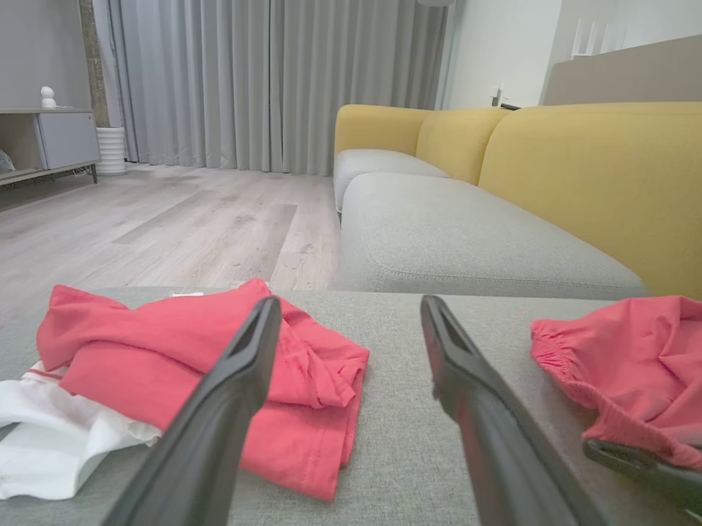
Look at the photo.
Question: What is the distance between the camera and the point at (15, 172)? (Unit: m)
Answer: Approx. 1.944 metres

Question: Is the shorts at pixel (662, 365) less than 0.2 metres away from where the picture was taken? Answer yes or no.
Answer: No

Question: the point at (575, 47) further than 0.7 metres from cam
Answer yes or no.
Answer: Yes

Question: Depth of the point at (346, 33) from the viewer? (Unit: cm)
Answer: Approx. 327.2 centimetres

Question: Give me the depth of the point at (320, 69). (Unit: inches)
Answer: Approx. 132.4 inches

